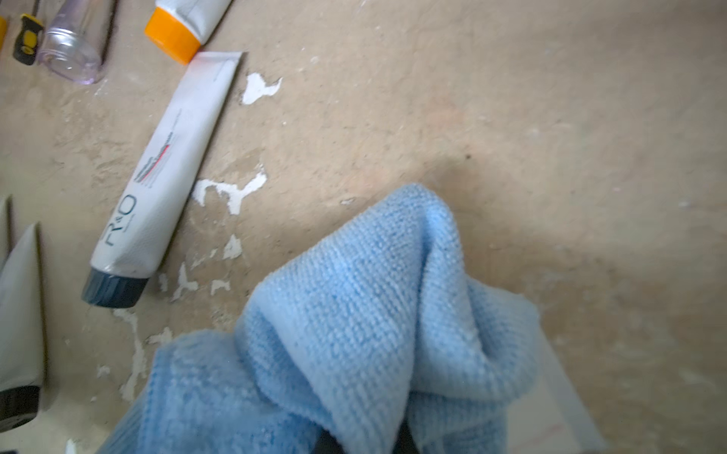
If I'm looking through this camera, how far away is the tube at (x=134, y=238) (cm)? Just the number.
15.3
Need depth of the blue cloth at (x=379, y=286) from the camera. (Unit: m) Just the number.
0.070
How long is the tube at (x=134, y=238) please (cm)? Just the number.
16.9
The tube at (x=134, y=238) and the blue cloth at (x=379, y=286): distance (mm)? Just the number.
164
